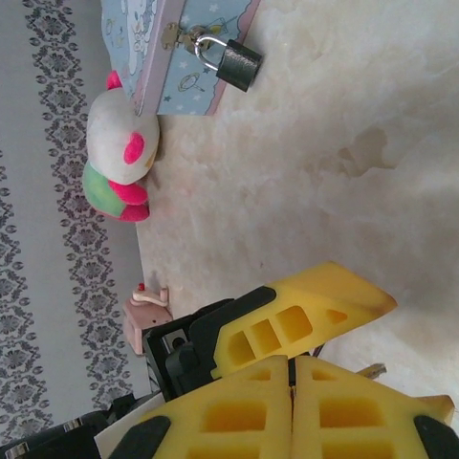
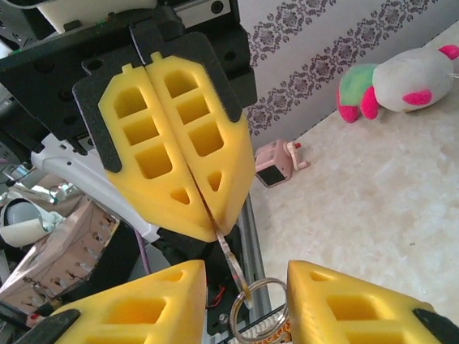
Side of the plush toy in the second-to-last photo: left.
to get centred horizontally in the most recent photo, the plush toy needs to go left.
